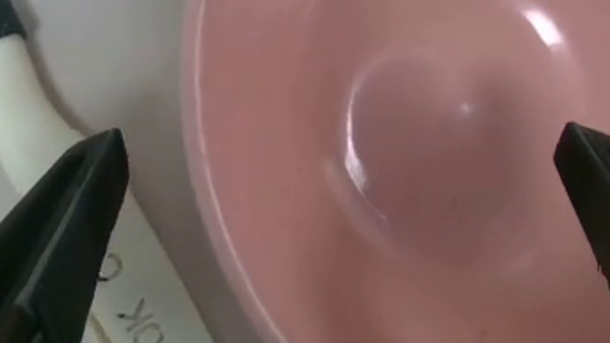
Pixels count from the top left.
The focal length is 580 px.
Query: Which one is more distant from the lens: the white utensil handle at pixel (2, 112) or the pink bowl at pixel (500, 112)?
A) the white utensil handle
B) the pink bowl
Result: B
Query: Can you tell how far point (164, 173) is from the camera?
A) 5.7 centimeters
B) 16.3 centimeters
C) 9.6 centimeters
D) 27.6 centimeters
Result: B
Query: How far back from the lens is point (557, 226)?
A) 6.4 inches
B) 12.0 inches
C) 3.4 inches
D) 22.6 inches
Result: A
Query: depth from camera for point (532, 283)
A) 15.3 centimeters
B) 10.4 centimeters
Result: A
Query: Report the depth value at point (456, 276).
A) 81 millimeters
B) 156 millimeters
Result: B
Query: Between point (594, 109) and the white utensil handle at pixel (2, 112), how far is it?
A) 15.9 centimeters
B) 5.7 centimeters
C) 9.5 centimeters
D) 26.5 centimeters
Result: A
